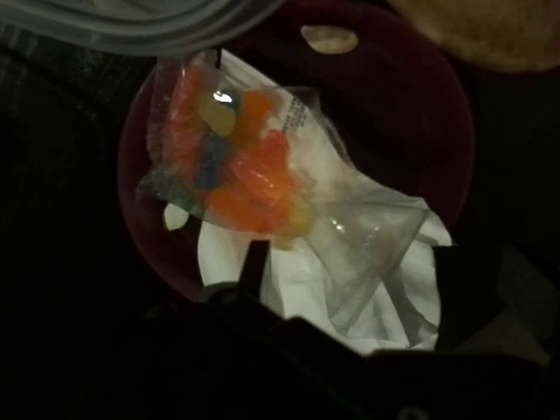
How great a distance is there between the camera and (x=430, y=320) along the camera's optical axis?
221 millimetres

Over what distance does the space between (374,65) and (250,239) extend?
0.111m

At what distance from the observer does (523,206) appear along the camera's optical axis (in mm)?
281

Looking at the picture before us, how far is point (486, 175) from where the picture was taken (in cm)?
26.6

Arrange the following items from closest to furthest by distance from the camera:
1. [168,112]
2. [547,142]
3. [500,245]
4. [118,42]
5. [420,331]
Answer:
1. [118,42]
2. [168,112]
3. [420,331]
4. [547,142]
5. [500,245]

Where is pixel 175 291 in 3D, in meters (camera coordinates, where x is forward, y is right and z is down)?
(0.273, -0.065, 0.051)

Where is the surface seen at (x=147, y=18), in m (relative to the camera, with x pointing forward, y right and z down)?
(0.124, -0.038, -0.055)

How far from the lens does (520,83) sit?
0.778 feet

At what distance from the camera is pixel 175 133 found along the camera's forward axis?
191 mm

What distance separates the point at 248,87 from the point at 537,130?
182 millimetres

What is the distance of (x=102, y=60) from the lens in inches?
7.94

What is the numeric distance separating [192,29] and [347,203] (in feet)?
0.285

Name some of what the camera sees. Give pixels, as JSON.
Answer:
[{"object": "clear gummy packet", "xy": [259, 174]}]

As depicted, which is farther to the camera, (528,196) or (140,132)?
(528,196)

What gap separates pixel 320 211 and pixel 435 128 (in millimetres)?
94

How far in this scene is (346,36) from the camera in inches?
8.08

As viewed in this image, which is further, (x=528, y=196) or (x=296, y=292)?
(x=528, y=196)

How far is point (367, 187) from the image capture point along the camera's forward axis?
0.173 meters
